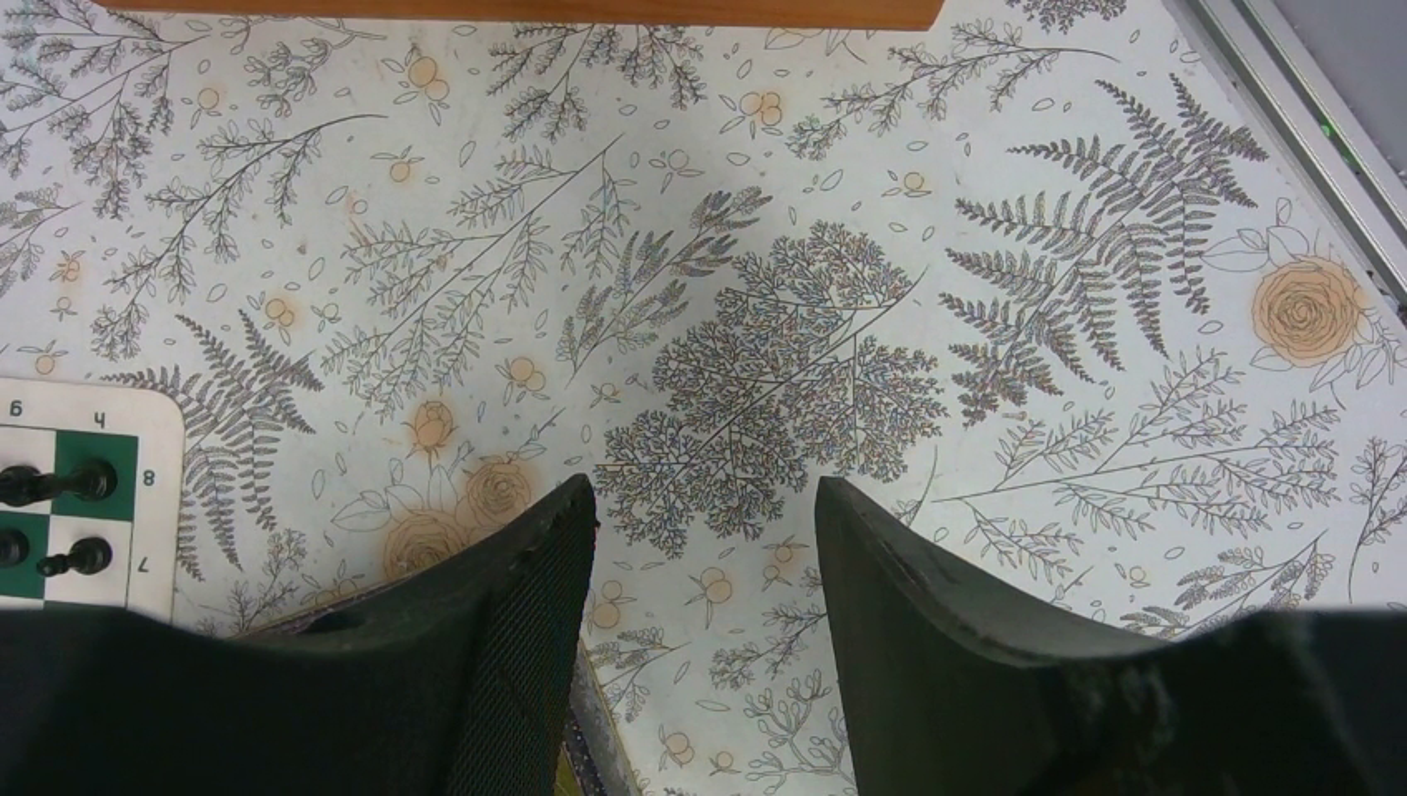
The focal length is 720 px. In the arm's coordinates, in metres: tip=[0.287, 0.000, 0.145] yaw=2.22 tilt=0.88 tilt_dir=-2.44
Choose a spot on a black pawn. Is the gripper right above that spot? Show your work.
Black pawn: pixel (90, 554)
Going straight down, the gripper lands at: (733, 452)
Error right in the image ≈ -0.271 m
Error up in the image ≈ -0.041 m
Image right, in the arm's axes = (cos(yaw), sin(yaw)) = (cos(2.22), sin(2.22)) = (-0.605, 0.797)
Image up, in the arm's axes = (-sin(yaw), cos(yaw)) = (-0.797, -0.605)
Move = error right * image right + error up * image up = -0.271 * (-0.605, 0.797) + (-0.041) * (-0.797, -0.605) = (0.197, -0.191) m
New position = tip + move = (0.287, 0.000) + (0.197, -0.191) = (0.484, -0.191) m
Distance to move = sqrt(0.197^2 + (-0.191)^2) = 0.274 m
Lined up (within 0.02 m)? 0.274 >= 0.02, so no
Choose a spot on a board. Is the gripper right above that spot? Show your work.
Board: pixel (70, 423)
Going straight down, the gripper lands at: (733, 452)
Error right in the image ≈ -0.285 m
Error up in the image ≈ 0.013 m
Image right, in the arm's axes = (cos(yaw), sin(yaw)) = (cos(2.22), sin(2.22)) = (-0.605, 0.797)
Image up, in the arm's axes = (-sin(yaw), cos(yaw)) = (-0.797, -0.605)
Move = error right * image right + error up * image up = -0.285 * (-0.605, 0.797) + 0.013 * (-0.797, -0.605) = (0.162, -0.235) m
New position = tip + move = (0.287, 0.000) + (0.162, -0.235) = (0.449, -0.235) m
Distance to move = sqrt(0.162^2 + (-0.235)^2) = 0.285 m
Lined up (within 0.02 m)? 0.285 >= 0.02, so no
